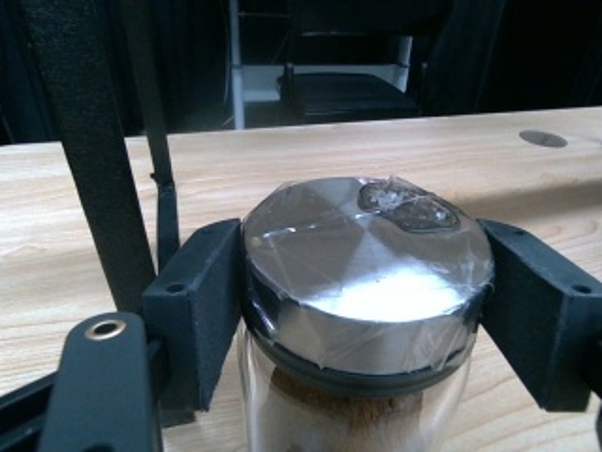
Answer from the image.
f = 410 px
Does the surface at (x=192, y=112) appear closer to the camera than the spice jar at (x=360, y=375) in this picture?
No.
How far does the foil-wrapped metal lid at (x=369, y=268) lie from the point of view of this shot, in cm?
8.0
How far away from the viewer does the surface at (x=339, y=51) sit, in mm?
1481
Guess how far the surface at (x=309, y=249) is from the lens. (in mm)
86
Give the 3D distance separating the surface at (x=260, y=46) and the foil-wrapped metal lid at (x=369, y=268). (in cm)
176.9
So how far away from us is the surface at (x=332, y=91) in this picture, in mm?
1266
